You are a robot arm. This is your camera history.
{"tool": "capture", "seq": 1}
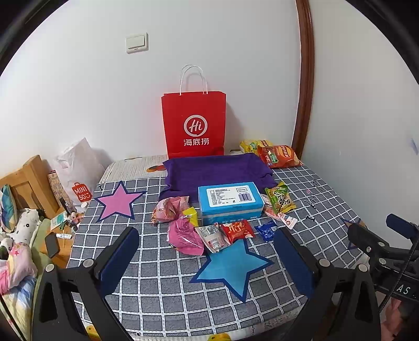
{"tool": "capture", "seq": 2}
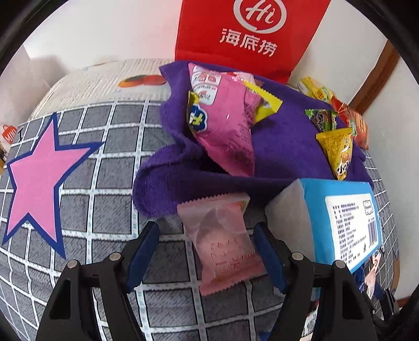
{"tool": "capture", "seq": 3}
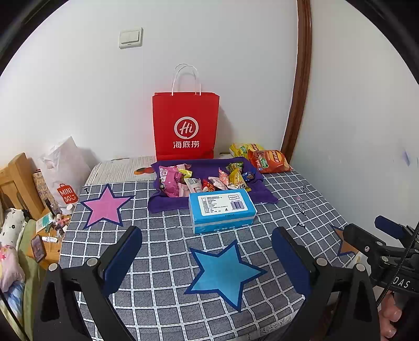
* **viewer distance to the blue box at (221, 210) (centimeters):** 37
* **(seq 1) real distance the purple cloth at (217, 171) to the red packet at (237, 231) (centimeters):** 28
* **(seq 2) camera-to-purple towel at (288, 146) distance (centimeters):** 19
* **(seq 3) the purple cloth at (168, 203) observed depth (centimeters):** 42
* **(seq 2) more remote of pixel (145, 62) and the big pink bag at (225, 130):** pixel (145, 62)
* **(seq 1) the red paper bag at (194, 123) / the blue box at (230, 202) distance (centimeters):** 32
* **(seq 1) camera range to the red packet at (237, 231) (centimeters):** 35
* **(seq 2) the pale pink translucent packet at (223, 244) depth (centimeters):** 10
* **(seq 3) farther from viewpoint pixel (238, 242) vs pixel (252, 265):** pixel (238, 242)
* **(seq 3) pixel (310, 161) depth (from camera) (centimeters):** 71
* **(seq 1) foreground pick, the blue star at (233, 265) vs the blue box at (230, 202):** blue star
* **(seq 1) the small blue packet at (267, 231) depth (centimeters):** 35
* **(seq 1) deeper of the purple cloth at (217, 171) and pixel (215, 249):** purple cloth at (217, 171)
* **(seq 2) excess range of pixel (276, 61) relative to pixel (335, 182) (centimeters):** 10
